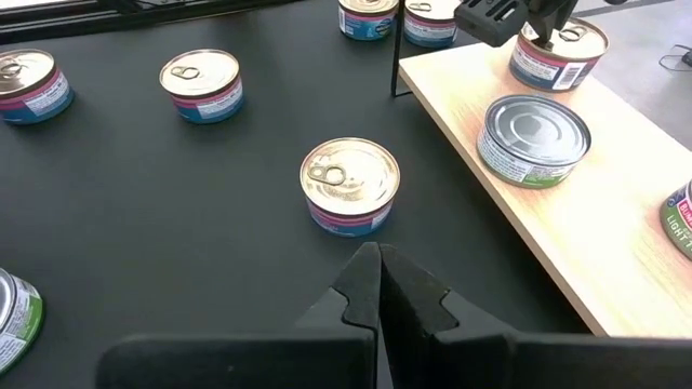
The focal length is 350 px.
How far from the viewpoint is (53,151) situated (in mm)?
373

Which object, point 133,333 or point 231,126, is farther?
point 231,126

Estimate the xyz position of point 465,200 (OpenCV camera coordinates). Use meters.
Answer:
(0.116, 0.004, 0.342)

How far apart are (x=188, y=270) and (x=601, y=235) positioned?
332mm

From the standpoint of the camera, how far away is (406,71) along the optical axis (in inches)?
15.49

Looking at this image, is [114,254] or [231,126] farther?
[231,126]

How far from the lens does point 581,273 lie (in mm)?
249

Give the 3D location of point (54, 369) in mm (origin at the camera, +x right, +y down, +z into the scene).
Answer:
(-209, 124, 248)

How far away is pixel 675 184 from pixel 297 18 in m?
0.510

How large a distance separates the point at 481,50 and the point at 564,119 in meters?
0.161

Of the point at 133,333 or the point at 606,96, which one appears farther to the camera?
the point at 606,96

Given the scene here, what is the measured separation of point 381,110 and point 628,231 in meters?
0.266

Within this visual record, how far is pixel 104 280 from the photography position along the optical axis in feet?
0.944

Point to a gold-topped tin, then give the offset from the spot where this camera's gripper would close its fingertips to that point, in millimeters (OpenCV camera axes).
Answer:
(348, 184), offset (-9, -29, 188)

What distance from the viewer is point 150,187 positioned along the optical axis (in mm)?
346

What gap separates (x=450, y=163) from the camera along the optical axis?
1.215ft

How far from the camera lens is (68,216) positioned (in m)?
0.324

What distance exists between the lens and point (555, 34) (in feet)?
1.186
